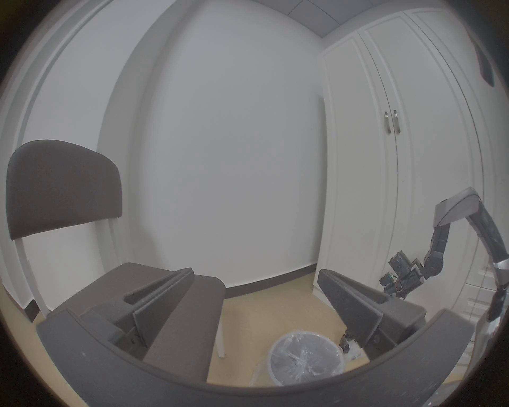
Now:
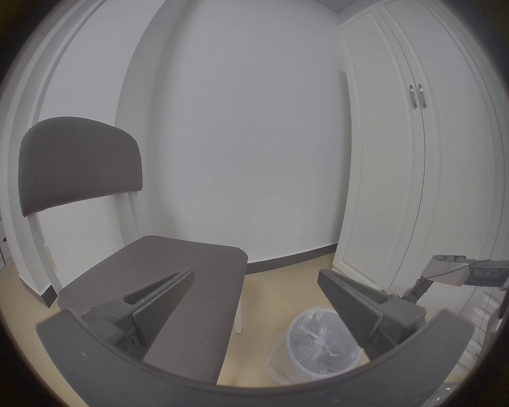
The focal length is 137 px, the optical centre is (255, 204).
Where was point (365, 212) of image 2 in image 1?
[341, 235]
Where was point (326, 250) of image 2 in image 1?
[306, 270]
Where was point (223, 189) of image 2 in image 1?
[202, 215]
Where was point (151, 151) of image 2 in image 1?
[132, 175]
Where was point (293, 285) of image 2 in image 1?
[274, 307]
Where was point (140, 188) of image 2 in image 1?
[120, 215]
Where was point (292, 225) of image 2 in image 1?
[271, 249]
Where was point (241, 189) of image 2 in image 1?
[219, 215]
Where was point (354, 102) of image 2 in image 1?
[330, 130]
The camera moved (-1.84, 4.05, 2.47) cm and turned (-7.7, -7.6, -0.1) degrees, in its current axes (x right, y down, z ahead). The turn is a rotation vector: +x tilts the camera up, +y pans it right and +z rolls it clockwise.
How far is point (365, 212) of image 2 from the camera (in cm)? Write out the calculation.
In image 1: (341, 235)
Lens distortion: too large to triangulate
Estimated depth: about 58.9 cm
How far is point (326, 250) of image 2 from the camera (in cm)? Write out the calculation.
In image 1: (306, 270)
Lens distortion: too large to triangulate
Estimated depth: about 103.7 cm
